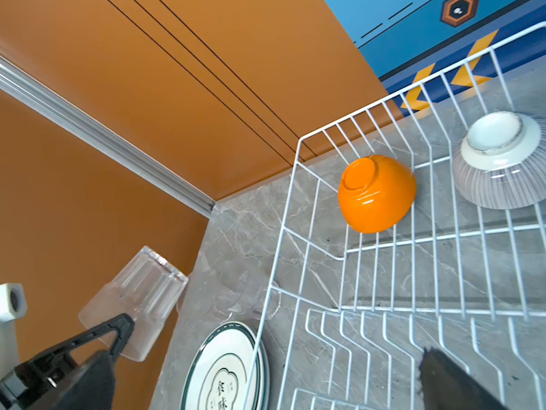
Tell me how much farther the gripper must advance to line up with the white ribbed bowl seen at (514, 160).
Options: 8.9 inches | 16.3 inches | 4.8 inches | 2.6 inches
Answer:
8.9 inches
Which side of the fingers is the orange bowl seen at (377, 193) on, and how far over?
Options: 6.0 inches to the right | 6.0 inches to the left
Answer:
6.0 inches to the right
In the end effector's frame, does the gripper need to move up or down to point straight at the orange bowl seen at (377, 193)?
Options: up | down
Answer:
down
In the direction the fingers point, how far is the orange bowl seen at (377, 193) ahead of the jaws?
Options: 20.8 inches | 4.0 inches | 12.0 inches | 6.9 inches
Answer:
12.0 inches
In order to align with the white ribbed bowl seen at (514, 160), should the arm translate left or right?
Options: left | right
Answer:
right
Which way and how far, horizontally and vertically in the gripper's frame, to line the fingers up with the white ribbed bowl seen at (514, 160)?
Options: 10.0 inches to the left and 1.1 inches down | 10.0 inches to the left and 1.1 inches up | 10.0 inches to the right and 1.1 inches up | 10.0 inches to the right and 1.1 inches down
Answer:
10.0 inches to the right and 1.1 inches down
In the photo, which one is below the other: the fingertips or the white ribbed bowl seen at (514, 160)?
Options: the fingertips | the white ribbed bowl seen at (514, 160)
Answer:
the fingertips
